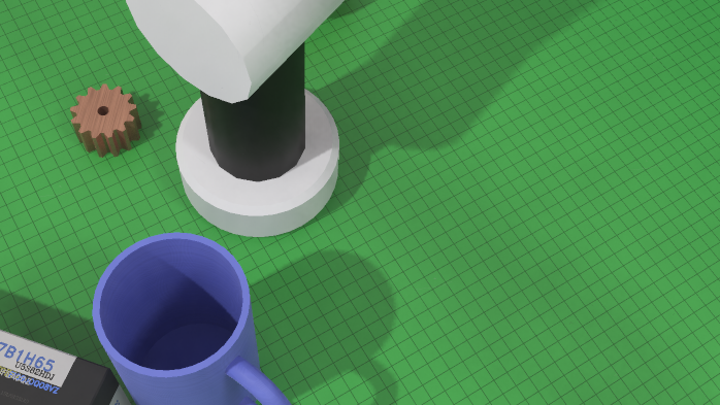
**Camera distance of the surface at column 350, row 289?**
21.5 in

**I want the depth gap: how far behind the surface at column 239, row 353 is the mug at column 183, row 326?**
3.9 in

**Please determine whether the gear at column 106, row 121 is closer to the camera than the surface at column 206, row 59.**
no

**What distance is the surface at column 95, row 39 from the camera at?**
24.2 in

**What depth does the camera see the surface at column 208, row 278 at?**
18.4 in

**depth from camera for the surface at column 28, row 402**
17.2 in

